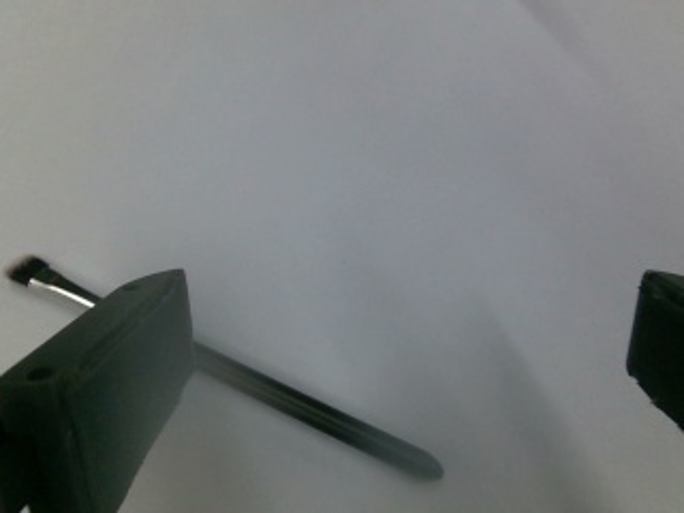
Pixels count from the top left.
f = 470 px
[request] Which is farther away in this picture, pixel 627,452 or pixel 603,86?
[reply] pixel 603,86
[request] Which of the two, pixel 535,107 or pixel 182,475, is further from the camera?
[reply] pixel 535,107
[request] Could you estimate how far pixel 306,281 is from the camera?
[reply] 15.3 cm
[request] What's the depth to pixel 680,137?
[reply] 16.1 cm
